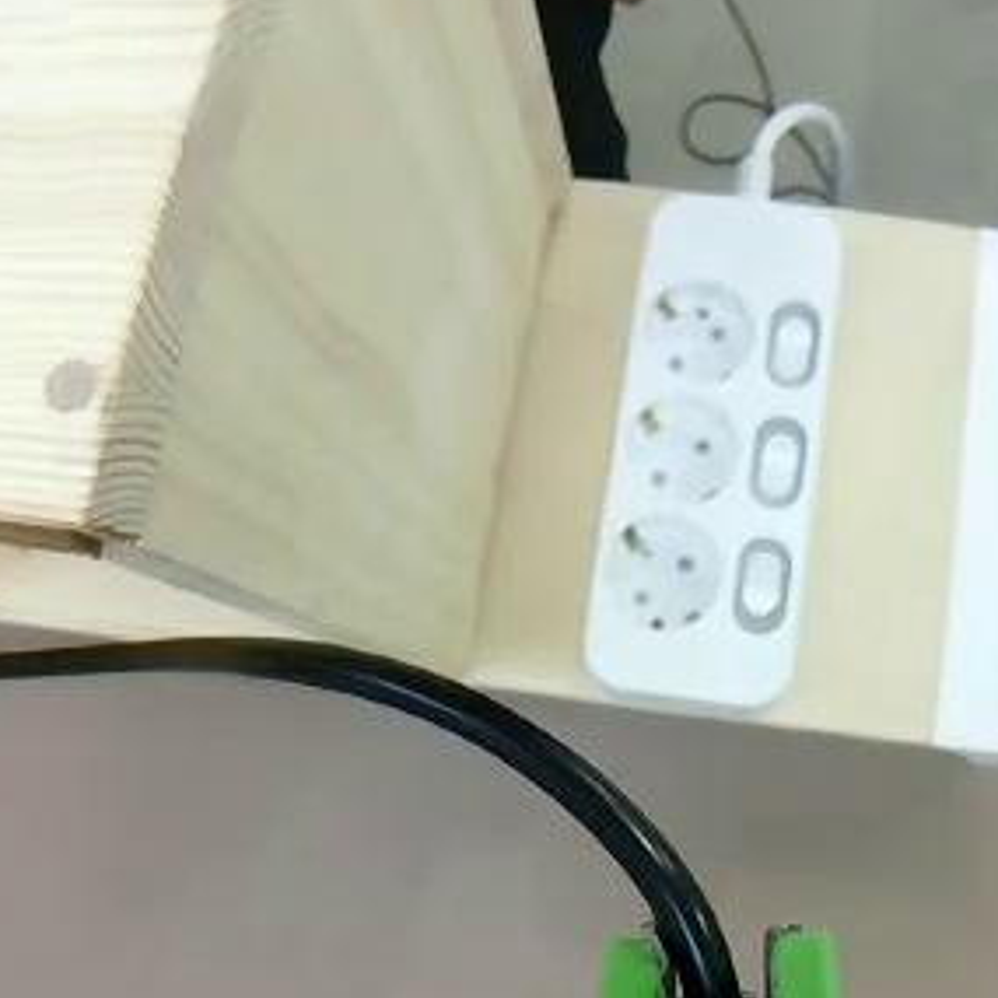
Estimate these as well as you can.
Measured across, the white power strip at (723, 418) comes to 6.9 centimetres.
